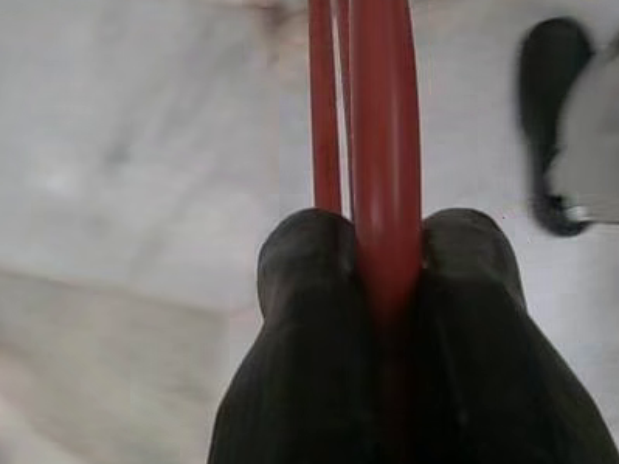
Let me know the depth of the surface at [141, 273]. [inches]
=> 25.5
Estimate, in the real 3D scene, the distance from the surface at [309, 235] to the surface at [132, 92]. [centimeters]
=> 57.0
